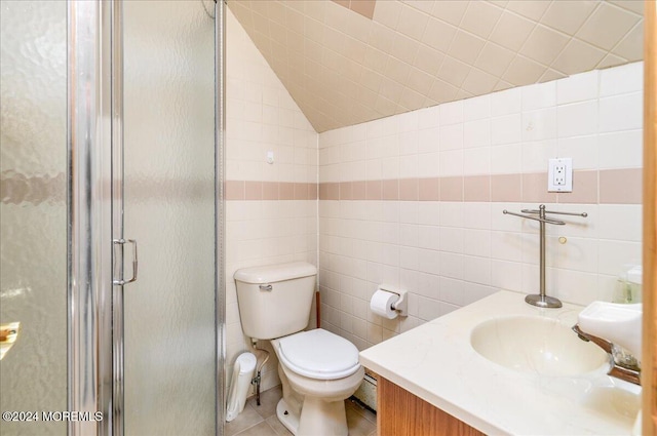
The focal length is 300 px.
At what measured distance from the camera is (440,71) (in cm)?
129

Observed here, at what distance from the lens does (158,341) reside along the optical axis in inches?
41.8

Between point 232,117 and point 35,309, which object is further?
point 232,117

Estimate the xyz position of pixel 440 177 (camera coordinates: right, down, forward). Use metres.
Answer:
(0.54, -0.19, 1.44)

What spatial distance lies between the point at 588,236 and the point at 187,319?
1.54 m

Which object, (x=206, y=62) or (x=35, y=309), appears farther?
(x=206, y=62)

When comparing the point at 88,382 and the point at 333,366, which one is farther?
the point at 333,366

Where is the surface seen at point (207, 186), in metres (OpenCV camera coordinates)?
(-0.57, -0.15, 1.41)

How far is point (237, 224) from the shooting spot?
1749mm

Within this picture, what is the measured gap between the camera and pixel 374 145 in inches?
68.3

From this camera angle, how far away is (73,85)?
0.68 meters

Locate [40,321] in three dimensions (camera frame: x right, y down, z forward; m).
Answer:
(-0.66, 0.24, 0.69)

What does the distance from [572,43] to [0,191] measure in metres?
1.62

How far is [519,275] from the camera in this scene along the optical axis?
1.19 meters

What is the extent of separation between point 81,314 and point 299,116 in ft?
5.35

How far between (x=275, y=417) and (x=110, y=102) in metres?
1.68

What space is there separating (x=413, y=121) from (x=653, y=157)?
4.25 ft

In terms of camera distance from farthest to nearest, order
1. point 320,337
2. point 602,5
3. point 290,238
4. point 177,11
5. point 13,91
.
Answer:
point 290,238
point 320,337
point 177,11
point 602,5
point 13,91

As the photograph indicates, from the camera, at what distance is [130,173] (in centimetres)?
89

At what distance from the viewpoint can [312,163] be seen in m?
2.09

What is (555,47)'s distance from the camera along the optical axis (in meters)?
1.02

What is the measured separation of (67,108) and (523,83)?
4.73ft

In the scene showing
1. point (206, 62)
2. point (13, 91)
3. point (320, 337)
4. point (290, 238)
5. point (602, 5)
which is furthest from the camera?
point (290, 238)
